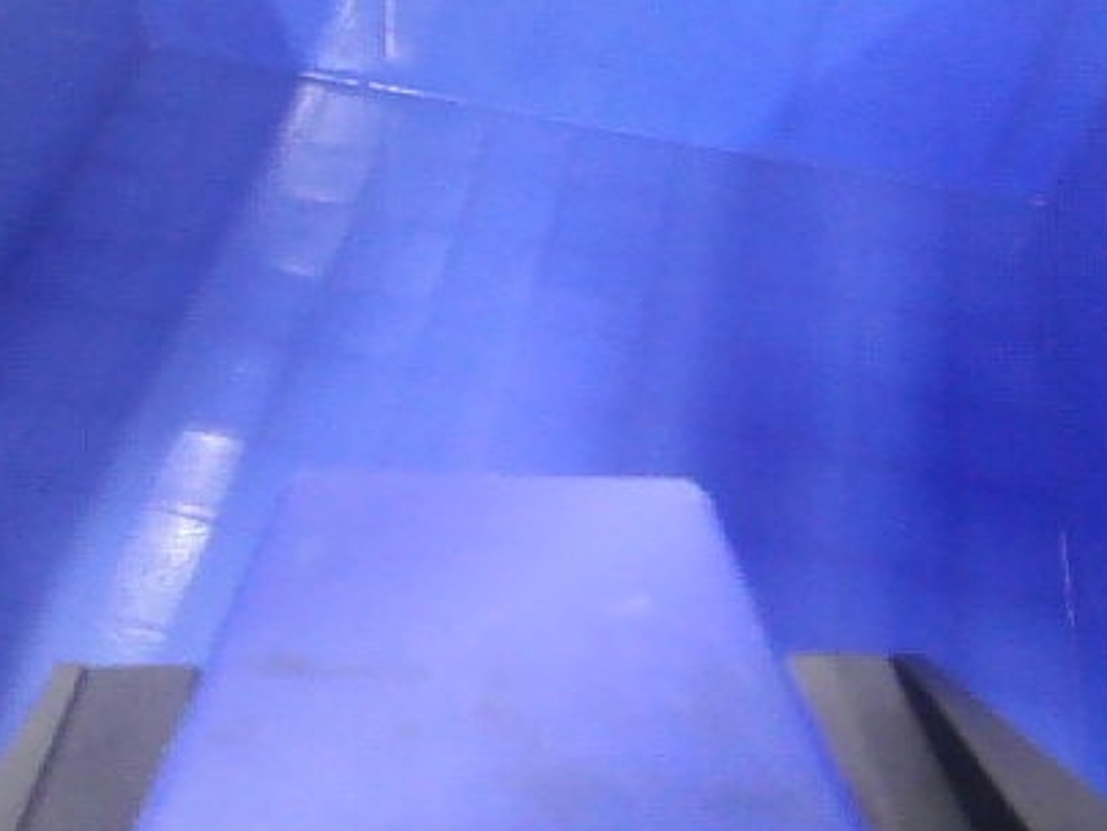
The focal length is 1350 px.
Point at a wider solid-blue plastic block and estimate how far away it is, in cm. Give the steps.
Pixel: (498, 813)
Edge pixels: (162, 779), (832, 779)
Apparent size = 832 - 162 = 670 px
Real size ~ 3.8 cm
Depth = focal length * real size / apparent size = 1350 * 3.8 / 670 = 7.7 cm
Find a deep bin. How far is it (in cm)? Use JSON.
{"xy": [856, 154], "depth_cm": 45.5}
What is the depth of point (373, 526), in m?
0.107
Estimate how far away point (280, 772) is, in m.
0.077
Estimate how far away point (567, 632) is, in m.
0.092
